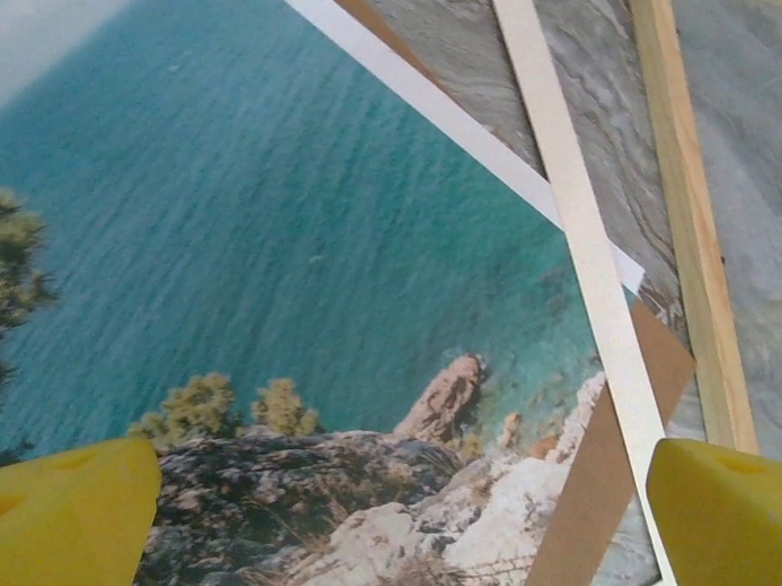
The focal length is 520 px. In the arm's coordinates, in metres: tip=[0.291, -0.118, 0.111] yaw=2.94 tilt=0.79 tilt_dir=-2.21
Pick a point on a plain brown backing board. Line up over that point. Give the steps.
Plain brown backing board: at (599, 484)
Spot straight below the gripper: (296, 440)
Gap right in the image ≈ 0.133 m
Gap up in the image ≈ -0.021 m
Image right, in the arm's axes = (cos(yaw), sin(yaw)) = (cos(2.94), sin(2.94)) = (-0.980, 0.200)
Image up, in the arm's axes = (-sin(yaw), cos(yaw)) = (-0.200, -0.980)
Move = gap right × image right + gap up × image up = 0.133 × (-0.980, 0.200) + (-0.021) × (-0.200, -0.980) = (-0.126, 0.047) m
Goal = tip + move = (0.291, -0.118) + (-0.126, 0.047) = (0.165, -0.071) m
Distance to move = √((-0.126)² + 0.047²) = 0.134 m
Already lined up (within 0.02 m)? 0.134 ≥ 0.02, so no
